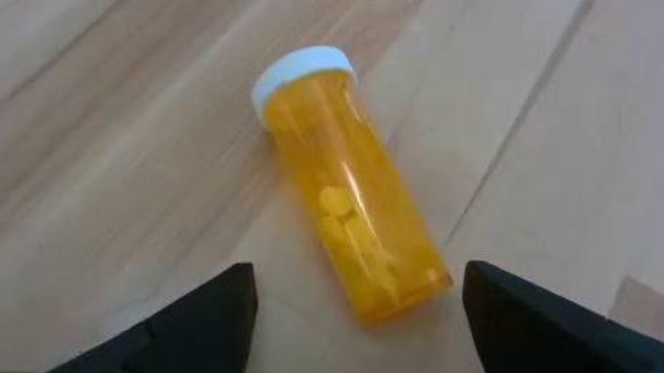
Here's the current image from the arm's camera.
- The bottle: how wide?
A. 3.5 centimetres
B. 2.2 centimetres
- B.
- If I'm looking through this camera, how far away is the bottle?
A. 1.0 centimetres
B. 2.2 centimetres
C. 10.1 centimetres
D. 4.7 centimetres
- C.
- how far is the white cap at <314, 59> from the bottle at <374, 234> in real life
A. 12.8 centimetres
B. 22.3 centimetres
C. 7.4 centimetres
D. 4.2 centimetres
- D.
